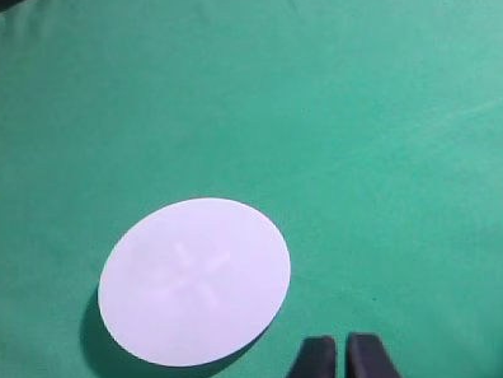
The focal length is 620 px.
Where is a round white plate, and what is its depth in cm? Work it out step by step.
Location: (194, 281)
Opposite edges: (100, 313), (287, 251)
Size in the image = sqrt((287 - 100)^2 + (313 - 251)^2) = 197 px
Real size: about 11.8 cm
Depth = focal length * real size / size in the image = 620 * 11.8 / 197 = 37.1 cm
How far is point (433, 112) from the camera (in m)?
0.434
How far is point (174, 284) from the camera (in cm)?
38.4
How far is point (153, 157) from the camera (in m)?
0.464
